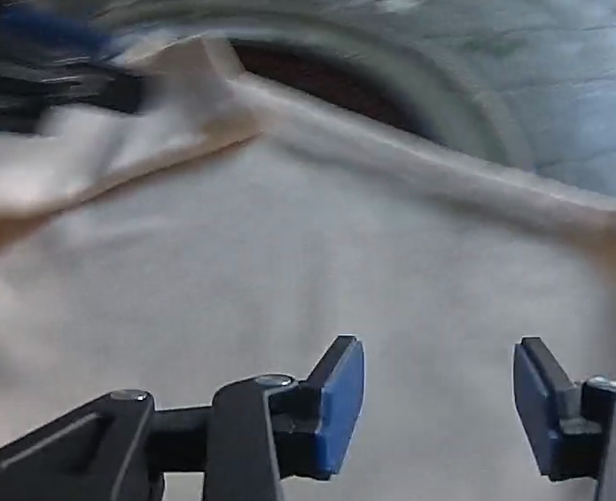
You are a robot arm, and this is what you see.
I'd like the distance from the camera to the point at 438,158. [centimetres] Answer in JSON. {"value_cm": 28.3}
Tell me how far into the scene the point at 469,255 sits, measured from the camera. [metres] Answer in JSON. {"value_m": 0.241}
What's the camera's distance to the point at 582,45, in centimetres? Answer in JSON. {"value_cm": 35.0}
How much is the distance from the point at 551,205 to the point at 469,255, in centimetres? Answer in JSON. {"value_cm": 4.6}
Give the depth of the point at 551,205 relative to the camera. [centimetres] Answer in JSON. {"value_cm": 25.6}
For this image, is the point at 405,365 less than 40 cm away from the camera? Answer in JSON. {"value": true}
